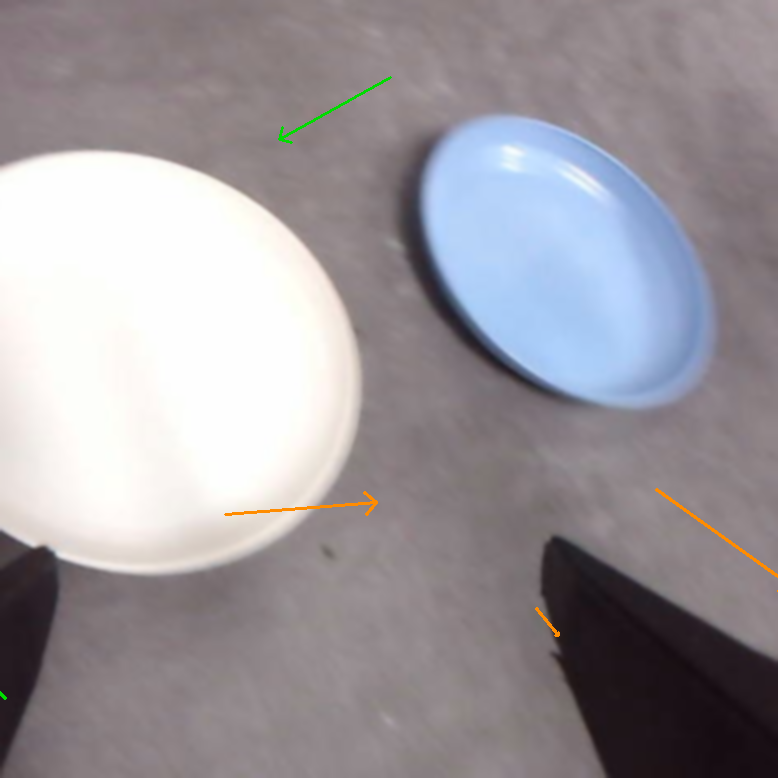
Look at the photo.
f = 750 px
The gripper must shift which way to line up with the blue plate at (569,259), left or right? Right.
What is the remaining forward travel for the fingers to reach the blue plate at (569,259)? 37.6 centimeters.
